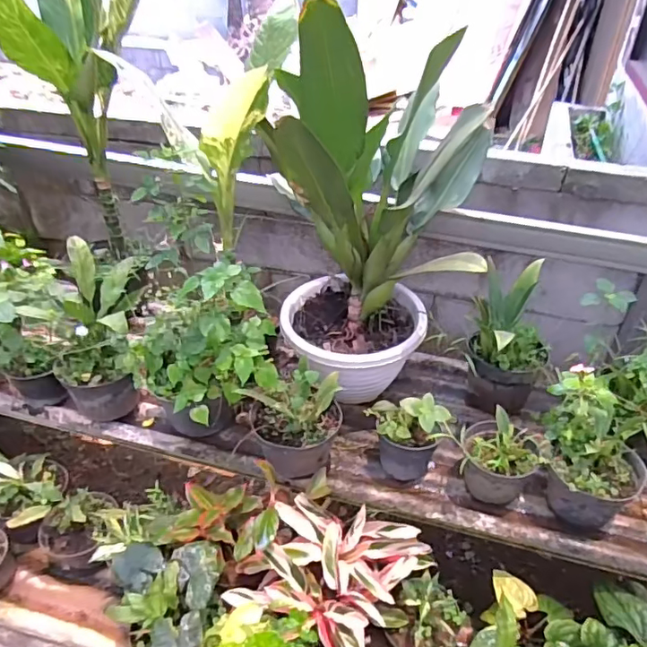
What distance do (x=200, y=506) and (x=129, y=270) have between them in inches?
21.21

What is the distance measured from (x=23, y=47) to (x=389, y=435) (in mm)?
1072

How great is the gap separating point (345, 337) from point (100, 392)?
1.787ft

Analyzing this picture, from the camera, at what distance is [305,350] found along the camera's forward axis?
3.652ft

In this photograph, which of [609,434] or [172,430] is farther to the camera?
[172,430]

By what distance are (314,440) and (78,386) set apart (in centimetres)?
53.0

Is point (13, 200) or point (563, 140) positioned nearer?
point (13, 200)

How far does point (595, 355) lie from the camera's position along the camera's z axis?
1151 mm

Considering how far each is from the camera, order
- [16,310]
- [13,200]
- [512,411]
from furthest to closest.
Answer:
[13,200] > [512,411] > [16,310]

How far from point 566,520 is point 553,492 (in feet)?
0.182

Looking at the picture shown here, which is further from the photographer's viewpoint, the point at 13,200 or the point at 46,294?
the point at 13,200

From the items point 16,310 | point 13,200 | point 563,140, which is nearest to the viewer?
point 16,310

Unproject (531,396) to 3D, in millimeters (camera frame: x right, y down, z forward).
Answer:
(520, 183, 1288)

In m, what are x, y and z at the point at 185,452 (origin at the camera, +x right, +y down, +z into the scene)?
(-0.301, 0.284, 1.173)

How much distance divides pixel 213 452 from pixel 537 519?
688 mm

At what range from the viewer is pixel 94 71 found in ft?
4.072

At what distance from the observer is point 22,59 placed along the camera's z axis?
1.189 metres

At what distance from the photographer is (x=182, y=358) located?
3.447ft

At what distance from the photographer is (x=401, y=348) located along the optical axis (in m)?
1.101

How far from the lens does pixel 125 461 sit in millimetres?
2063

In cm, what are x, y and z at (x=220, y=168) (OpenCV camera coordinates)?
(-20.5, -30.9, 111.0)

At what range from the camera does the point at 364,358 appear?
3.595 ft

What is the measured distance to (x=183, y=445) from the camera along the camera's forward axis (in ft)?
3.814
